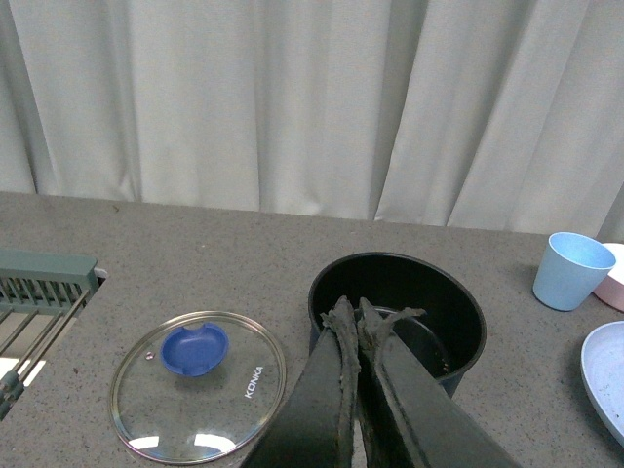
What's the camera's distance to point (82, 387) (cm)? Leave out the unit. Answer: 38.1
What's the camera's distance to point (165, 309) (cm)? Leave out the unit. Answer: 47.6
What's the camera's distance to point (413, 288) (cm)? Leave out the unit. Answer: 45.3
What's the camera's distance to point (547, 68) (cm)? Leave out the unit. Answer: 50.8
